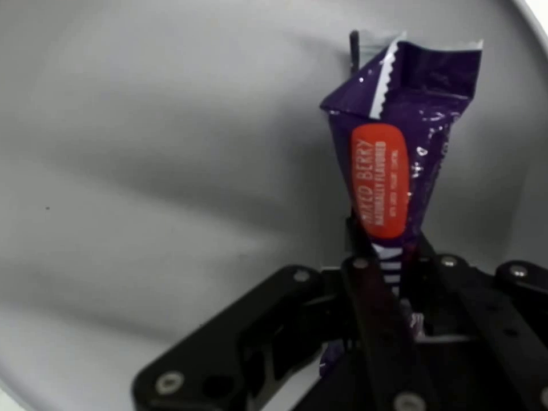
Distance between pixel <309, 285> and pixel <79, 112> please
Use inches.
Somewhere around 4.6 in.

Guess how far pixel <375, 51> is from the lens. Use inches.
Close to 5.0 in.

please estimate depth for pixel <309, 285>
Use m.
About 0.115 m from the camera.

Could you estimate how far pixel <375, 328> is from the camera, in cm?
8.8 cm from the camera.

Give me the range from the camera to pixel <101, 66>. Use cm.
About 16.2 cm.

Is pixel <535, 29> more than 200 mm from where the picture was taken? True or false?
False

